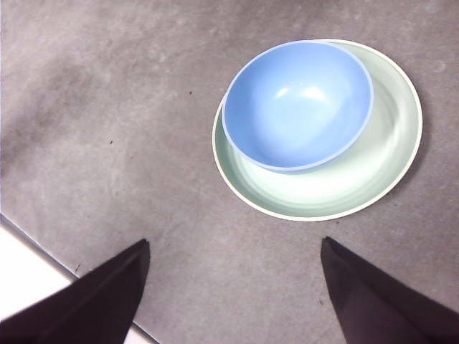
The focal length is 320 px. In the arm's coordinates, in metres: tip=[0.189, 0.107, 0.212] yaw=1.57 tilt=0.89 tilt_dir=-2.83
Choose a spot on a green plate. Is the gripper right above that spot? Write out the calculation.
Green plate: at (330, 191)
Where the gripper would land: (309, 297)
Error right in the image ≈ 0.030 m
Error up in the image ≈ 0.092 m
Image right, in the arm's axes = (cos(yaw), sin(yaw)) = (cos(1.57), sin(1.57)) = (0.001, 1.000)
Image up, in the arm's axes = (-sin(yaw), cos(yaw)) = (-1.000, 0.001)
Move = error right × image right + error up × image up = 0.030 × (0.001, 1.000) + 0.092 × (-1.000, 0.001) = (-0.092, 0.030) m
Target = tip + move = (0.189, 0.107) + (-0.092, 0.030) = (0.097, 0.137) m
Distance to move = √((-0.092)² + 0.030²) = 0.097 m
Lined up (within 0.02 m)? 0.097 ≥ 0.02, so no
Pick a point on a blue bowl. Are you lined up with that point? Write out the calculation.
Blue bowl: at (298, 103)
Where the gripper would land: (309, 297)
Error right in the image ≈ 0.008 m, after correcting for the viewing angle (in raw pixels, the point is left of the landing spot)
Error up in the image ≈ 0.197 m
Image right, in the arm's axes = (cos(yaw), sin(yaw)) = (cos(1.57), sin(1.57)) = (0.001, 1.000)
Image up, in the arm's axes = (-sin(yaw), cos(yaw)) = (-1.000, 0.001)
Move = error right × image right + error up × image up = 0.008 × (0.001, 1.000) + 0.197 × (-1.000, 0.001) = (-0.197, 0.008) m
Target = tip + move = (0.189, 0.107) + (-0.197, 0.008) = (-0.008, 0.115) m
Distance to move = √((-0.197)² + 0.008²) = 0.197 m
Lined up (within 0.02 m)? 0.197 ≥ 0.02, so no
